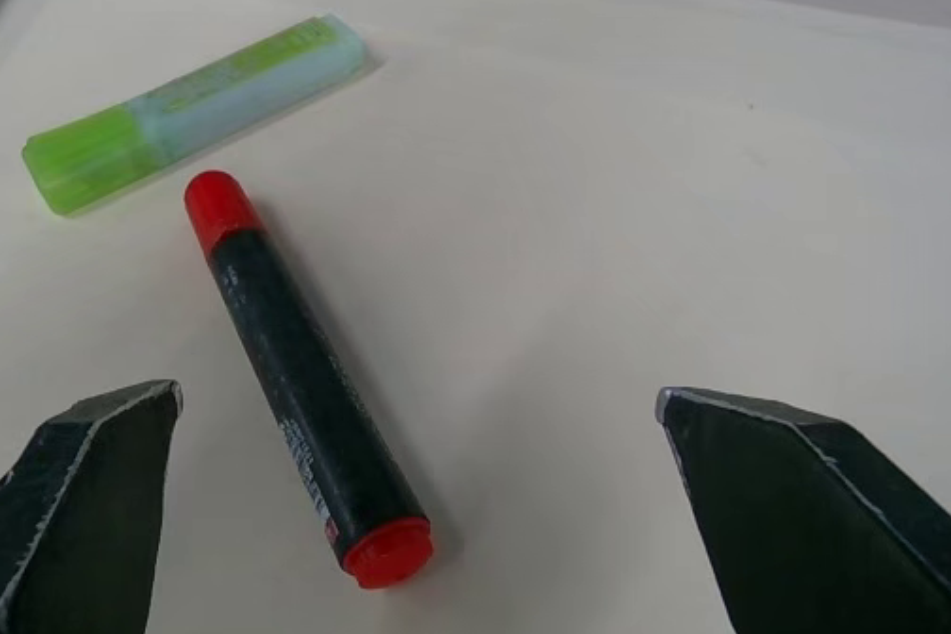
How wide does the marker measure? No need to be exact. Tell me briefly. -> It measures about 19 millimeters.
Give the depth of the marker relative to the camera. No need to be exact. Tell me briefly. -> 176 millimeters, roughly.
